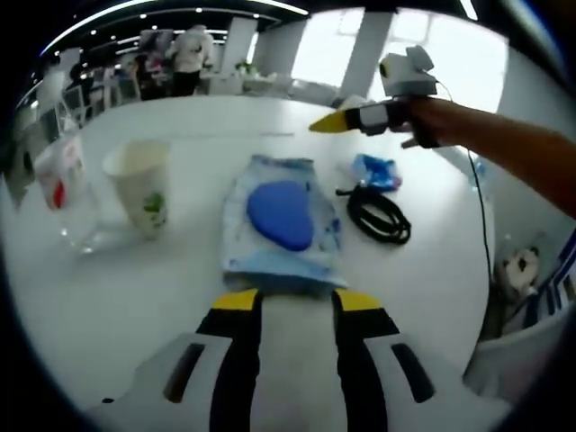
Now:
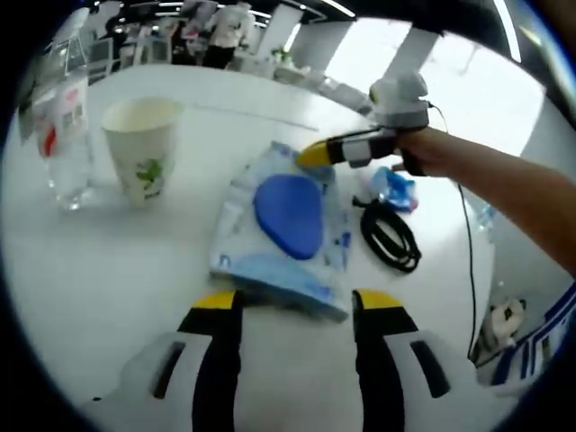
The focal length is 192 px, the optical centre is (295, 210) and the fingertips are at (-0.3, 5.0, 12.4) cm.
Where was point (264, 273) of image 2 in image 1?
[269, 266]
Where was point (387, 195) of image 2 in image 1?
[369, 179]
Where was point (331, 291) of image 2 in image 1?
[331, 271]
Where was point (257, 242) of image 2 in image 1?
[258, 244]
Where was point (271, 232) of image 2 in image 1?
[268, 233]
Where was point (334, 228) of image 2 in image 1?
[323, 218]
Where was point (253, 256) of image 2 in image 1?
[257, 256]
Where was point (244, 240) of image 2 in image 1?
[246, 244]
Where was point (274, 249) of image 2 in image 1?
[274, 246]
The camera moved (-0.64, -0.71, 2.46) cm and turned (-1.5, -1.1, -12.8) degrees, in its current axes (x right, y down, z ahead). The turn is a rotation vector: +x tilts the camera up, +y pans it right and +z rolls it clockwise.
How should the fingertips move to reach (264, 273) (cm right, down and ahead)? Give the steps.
Same point in image 1: (269, 266)
Lens distortion: too large to triangulate
Depth ≈ 11.8 cm
Right of the camera ≈ -2.0 cm
Down from the camera ≈ 4.0 cm
From the fingertips = (right, down, depth) - fingertips = (-2.0, 4.0, 11.8) - (-0.3, 5.0, 12.4) = (-1.7, -1.0, -0.6) cm
Would closing now pinch that exact spot? maybe
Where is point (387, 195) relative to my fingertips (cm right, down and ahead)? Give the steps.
Same point in image 1: (369, 179)
Lens distortion: small
With the camera's turn undone = (369, 179) rotated by (1.5, 1.1, 12.8) degrees = (379, 191)
Shift in x = 379 - 387 = -8 px, too small to triangulate
Depth ≈ 29.2 cm
Right of the camera ≈ 15.3 cm
Down from the camera ≈ -2.5 cm
From the fingertips = (right, down, depth) - fingertips = (15.3, -2.5, 29.2) - (-0.3, 5.0, 12.4) = (15.6, -7.5, 16.8) cm
Would closing now pinch that exact spot? no
